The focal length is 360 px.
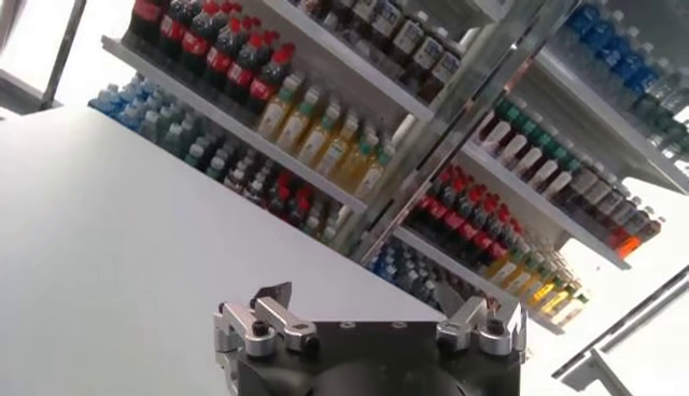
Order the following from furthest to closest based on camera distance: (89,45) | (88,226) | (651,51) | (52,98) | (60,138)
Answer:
1. (89,45)
2. (651,51)
3. (52,98)
4. (60,138)
5. (88,226)

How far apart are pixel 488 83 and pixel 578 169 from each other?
1.778ft

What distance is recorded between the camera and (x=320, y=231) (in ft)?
4.066

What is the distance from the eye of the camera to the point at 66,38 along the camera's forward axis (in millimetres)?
882

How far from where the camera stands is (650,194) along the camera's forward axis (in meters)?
1.592

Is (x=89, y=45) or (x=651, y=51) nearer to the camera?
(x=651, y=51)

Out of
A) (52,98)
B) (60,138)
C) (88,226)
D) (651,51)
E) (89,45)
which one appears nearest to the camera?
(88,226)

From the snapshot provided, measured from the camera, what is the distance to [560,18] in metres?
0.876

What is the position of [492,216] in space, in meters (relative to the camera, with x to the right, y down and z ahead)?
(0.519, 0.046, 1.243)

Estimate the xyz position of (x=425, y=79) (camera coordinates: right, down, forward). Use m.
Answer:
(0.250, -0.384, 1.092)

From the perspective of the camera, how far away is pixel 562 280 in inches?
52.23

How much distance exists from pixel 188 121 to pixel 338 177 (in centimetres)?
53.2

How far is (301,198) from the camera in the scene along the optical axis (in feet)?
3.932

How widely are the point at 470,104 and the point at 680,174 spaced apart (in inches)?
35.40

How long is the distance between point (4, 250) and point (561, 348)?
201.6 cm

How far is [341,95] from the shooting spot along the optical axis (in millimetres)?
1307

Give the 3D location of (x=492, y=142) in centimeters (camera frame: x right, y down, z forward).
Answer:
(48.1, -19.9, 115.3)

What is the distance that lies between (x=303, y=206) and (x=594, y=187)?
3.312 ft

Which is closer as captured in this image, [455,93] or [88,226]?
[88,226]

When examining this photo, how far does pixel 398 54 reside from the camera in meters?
1.053

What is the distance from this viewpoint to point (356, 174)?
1.157m

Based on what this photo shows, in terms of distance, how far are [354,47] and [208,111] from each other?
473 millimetres
